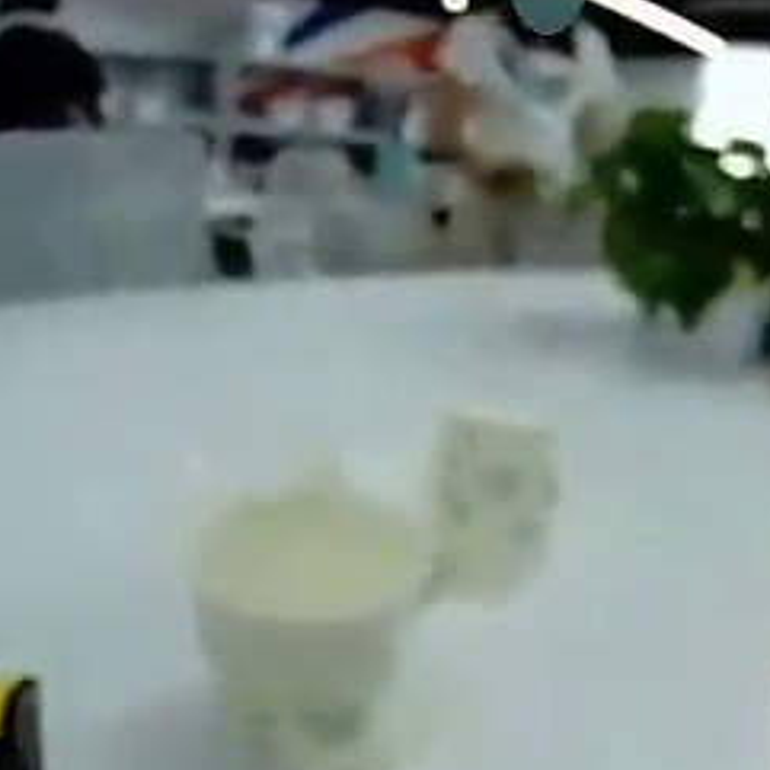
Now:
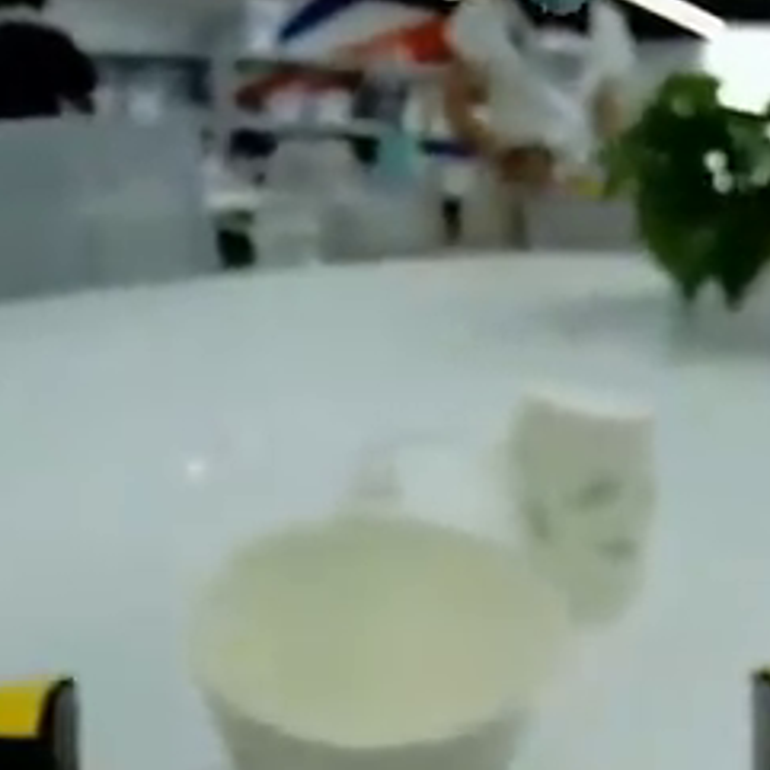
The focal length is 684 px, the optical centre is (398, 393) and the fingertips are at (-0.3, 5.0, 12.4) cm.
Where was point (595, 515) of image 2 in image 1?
[505, 505]
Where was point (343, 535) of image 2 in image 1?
[286, 504]
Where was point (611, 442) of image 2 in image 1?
[514, 444]
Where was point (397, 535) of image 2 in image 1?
[326, 505]
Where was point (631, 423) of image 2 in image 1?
[530, 429]
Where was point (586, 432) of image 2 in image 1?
[493, 435]
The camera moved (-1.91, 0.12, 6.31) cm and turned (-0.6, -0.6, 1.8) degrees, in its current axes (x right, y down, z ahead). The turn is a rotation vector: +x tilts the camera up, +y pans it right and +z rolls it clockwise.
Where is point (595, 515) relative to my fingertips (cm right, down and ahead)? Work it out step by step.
Match in image 1: (505, 505)
Lens distortion: too large to triangulate
Depth by eye: about 23.3 cm
Right of the camera: about 7.0 cm
Down from the camera: about 4.3 cm
From the fingertips = (right, down, depth) - fingertips = (7.0, 4.3, 23.3) - (-0.3, 5.0, 12.4) = (7.3, -0.7, 10.9) cm
Is that point where the fingertips would close? no
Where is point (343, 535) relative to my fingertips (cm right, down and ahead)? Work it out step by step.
Match in image 1: (286, 504)
Lens distortion: small
Without the rotation = (286, 504) rotated by (0.6, 0.6, -1.8) degrees = (297, 500)
Disparity in x = 297 - 343 = -46 px
Pixels from centre = 297 - 398 = -101 px
Depth = (focal length * move right - pixels from centre * move ahead) / disparity = (684 * (-1.91) - (-101) * 6.31) / (-46) = (-1306.44 - (-637.31)) / (-46) = -669.13 / (-46) = 14.5 cm
Right of the camera = (x - centre x) * depth / focal length = (343 - 398) * 14.5 / 684 = -1.2 cm
Down from the camera = (y - centre y) * depth / focal length = (535 - 393) * 14.5 / 684 = 3.0 cm
From the fingertips = (right, down, depth) - fingertips = (-1.2, 3.0, 14.5) - (-0.3, 5.0, 12.4) = (-0.9, -2.0, 2.1) cm
Is that point where the fingertips would close? no
